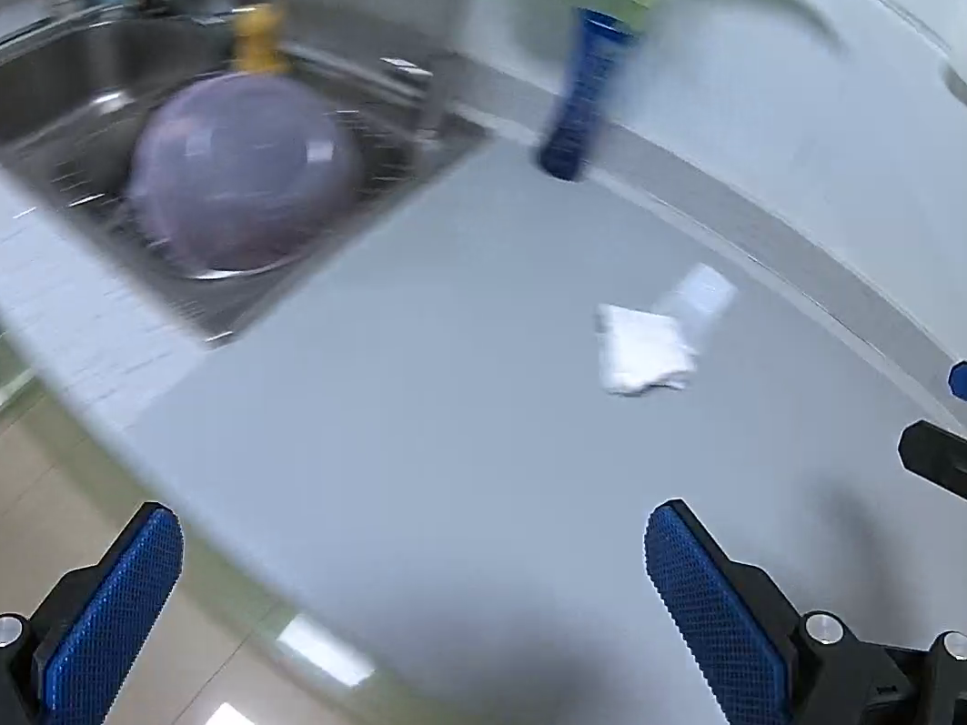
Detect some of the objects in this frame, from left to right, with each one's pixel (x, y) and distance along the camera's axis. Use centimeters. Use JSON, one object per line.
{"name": "yellow bottle", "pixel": [256, 27], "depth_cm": 49.3}
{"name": "blue vase", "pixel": [604, 40], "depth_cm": 42.8}
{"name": "white cloth", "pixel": [641, 351], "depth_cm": 38.1}

